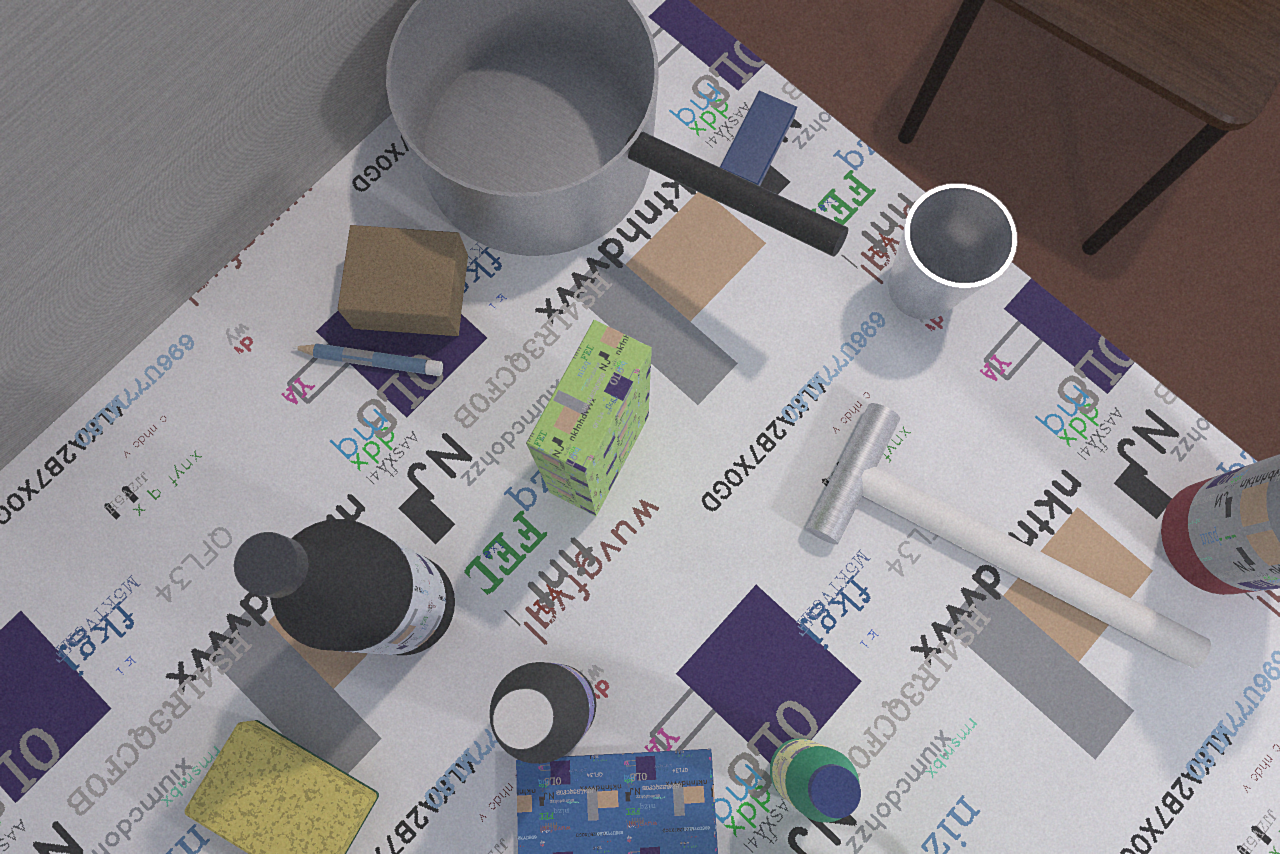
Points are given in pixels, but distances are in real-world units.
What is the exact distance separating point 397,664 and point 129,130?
41.0 centimetres

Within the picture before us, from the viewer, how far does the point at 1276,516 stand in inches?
25.68

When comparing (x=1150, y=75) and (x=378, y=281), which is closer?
(x=378, y=281)

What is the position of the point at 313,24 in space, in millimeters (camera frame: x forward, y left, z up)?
(724, 229, 282)

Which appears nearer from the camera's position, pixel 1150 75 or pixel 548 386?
pixel 548 386

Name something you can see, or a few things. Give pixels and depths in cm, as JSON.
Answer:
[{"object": "marker", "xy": [372, 359], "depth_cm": 81.5}, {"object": "box", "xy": [593, 417], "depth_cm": 63.0}]

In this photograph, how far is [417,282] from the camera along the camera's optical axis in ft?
2.598

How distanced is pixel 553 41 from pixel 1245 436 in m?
1.442

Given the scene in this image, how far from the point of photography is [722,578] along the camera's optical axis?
787 millimetres

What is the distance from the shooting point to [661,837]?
73.4 cm

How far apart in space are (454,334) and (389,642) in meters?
0.275

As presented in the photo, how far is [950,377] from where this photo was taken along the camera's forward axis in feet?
2.704

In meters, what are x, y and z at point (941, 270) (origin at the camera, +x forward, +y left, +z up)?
(0.841, -0.245, 0.127)

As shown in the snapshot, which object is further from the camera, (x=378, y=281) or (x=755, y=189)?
(x=378, y=281)

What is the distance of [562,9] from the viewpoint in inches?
32.88

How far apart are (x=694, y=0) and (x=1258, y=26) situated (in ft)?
3.105

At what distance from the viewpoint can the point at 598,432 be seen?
628 millimetres

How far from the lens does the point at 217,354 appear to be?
0.827 m
